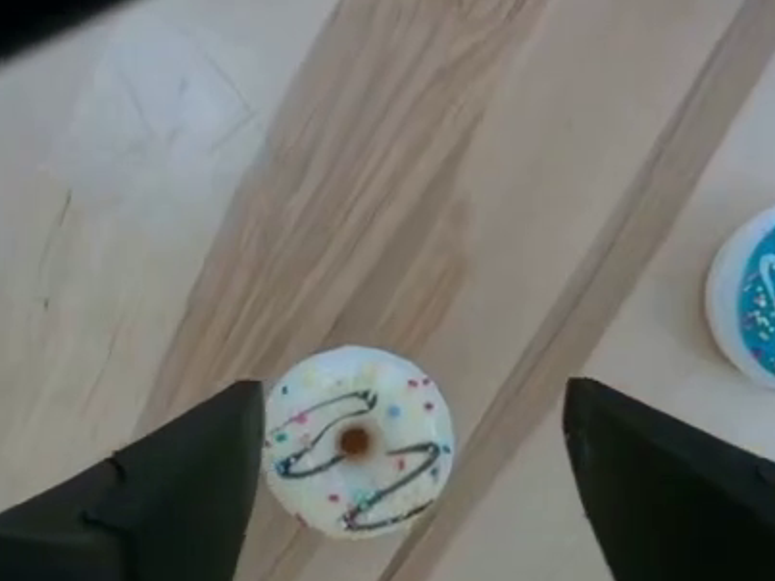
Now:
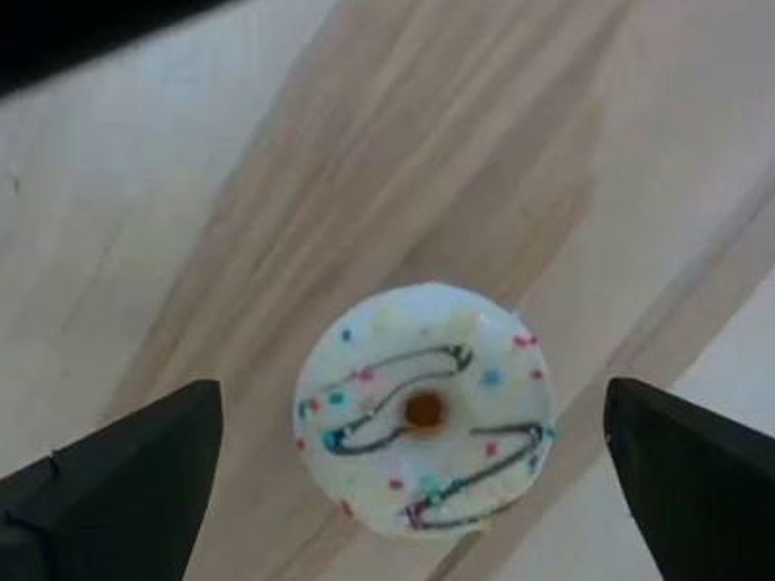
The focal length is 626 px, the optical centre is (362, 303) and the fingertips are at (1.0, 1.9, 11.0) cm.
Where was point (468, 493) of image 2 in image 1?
[388, 500]
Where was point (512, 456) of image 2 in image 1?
[418, 469]
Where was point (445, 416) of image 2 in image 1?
[370, 444]
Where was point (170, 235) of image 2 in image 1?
[156, 327]
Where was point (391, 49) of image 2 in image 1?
[304, 175]
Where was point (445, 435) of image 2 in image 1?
[371, 458]
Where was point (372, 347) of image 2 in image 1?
[302, 397]
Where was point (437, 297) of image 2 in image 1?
[349, 356]
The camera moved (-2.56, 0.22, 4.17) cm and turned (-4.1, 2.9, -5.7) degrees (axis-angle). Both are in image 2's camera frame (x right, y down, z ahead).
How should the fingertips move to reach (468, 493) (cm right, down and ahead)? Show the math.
Same point in image 1: (388, 500)
Lens distortion: small
Without the rotation = (388, 500) rotated by (4.1, -2.9, 5.7) degrees = (339, 452)
Shift in x = 339 - 468 = -129 px
Pixels from centre = 339 - 362 = -23 px
Depth = (focal length × move right - pixels from centre × move ahead) / shift = (626 × (-2.56) - (-23) × 4.17) / (-129) = (-1602.56 - (-95.91)) / (-129) = -1506.65 / (-129) = 11.7 cm
Right of the camera = (x - centre x) × depth / focal length = (468 - 362) × 11.7 / 626 = 2.0 cm
Down from the camera = (y - centre y) × depth / focal length = (493 - 303) × 11.7 / 626 = 3.6 cm
From the fingertips = (right, down, depth) - fingertips = (2.0, 3.6, 11.7) - (1.0, 1.9, 11.0) = (1.0, 1.7, 0.7) cm
Would closing now pinch that exact spot? maybe
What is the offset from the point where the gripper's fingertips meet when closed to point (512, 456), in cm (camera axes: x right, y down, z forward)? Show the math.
Same point in image 1: (418, 469)
Lens distortion: small
Without the rotation = (418, 469) rotated by (4.1, -2.9, 5.7) degrees = (371, 425)
Shift in x = 371 - 512 = -141 px
Pixels from centre = 371 - 362 = 9 px
Depth = (focal length × move right - pixels from centre × move ahead) / shift = (626 × (-2.56) - 9 × 4.17) / (-141) = (-1602.56 - 37.53) / (-141) = -1640.09 / (-141) = 11.6 cm
Right of the camera = (x - centre x) × depth / focal length = (512 - 362) × 11.6 / 626 = 2.8 cm
Down from the camera = (y - centre y) × depth / focal length = (456 - 303) × 11.6 / 626 = 2.8 cm
From the fingertips = (right, down, depth) - fingertips = (2.8, 2.8, 11.6) - (1.0, 1.9, 11.0) = (1.8, 0.9, 0.6) cm
Would closing now pinch that exact spot? maybe
